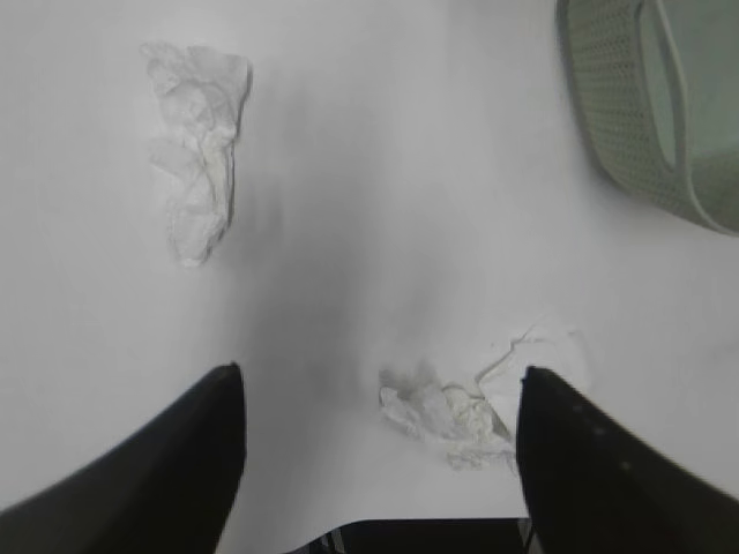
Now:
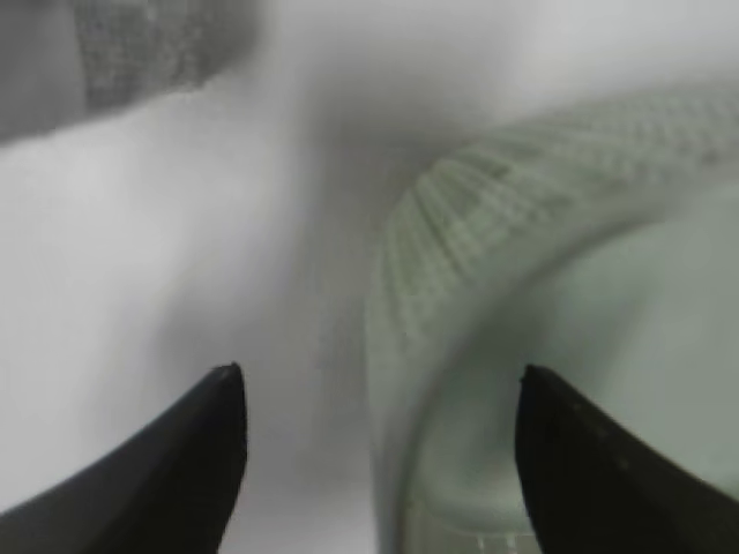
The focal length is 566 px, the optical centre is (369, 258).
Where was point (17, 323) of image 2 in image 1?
[372, 83]
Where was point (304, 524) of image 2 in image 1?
[523, 196]
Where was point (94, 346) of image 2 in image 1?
[408, 91]
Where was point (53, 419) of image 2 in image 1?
[390, 142]
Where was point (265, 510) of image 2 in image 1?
[502, 188]
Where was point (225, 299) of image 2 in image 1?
[468, 52]
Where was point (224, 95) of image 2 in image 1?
out of view
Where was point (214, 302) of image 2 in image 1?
[463, 55]
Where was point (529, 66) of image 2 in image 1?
out of view
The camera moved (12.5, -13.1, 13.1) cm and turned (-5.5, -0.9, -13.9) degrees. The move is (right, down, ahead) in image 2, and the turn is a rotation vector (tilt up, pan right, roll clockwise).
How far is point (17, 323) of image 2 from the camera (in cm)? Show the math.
Same point in image 1: (372, 83)
Lens distortion: small
Corrected for the turn = (372, 83) rotated by (5.5, 0.9, 13.9) degrees = (431, 29)
Disparity in x = 431 - 17 = 414 px
Pixels from centre = 431 - 369 = 62 px
Depth = (focal length * move right - pixels from centre * move ahead) / disparity = (566 * 12.5 - 62 * 13.1) / 414 = (7075 - 812.2) / 414 = 6262.8 / 414 = 15.1 cm
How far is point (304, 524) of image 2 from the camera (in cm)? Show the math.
Same point in image 1: (523, 196)
Lens distortion: small
Corrected for the turn = (523, 196) rotated by (5.5, 0.9, 13.9) degrees = (552, 181)
Disparity in y = 181 - 524 = -343 px
Pixels from centre = 181 - 258 = -77 px
Depth = (focal length * move down - pixels from centre * move ahead) / disparity = (566 * (-13.1) - (-77) * 13.1) / (-343) = (-7414.6 - (-1008.7)) / (-343) = -6405.9 / (-343) = 18.7 cm
